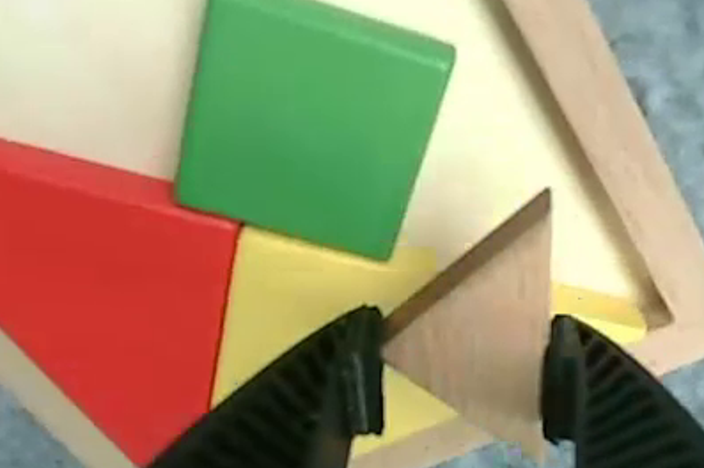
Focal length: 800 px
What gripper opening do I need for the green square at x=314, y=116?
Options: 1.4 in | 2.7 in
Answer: 1.4 in
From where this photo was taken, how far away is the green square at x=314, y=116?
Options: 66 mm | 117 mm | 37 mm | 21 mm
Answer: 117 mm
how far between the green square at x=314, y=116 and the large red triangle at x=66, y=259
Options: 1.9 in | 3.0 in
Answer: 1.9 in
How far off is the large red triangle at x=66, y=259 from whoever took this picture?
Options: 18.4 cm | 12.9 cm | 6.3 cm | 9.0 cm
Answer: 12.9 cm
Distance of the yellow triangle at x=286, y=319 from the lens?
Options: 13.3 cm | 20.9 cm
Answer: 13.3 cm
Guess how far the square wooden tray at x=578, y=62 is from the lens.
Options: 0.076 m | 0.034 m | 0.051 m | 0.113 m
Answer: 0.113 m
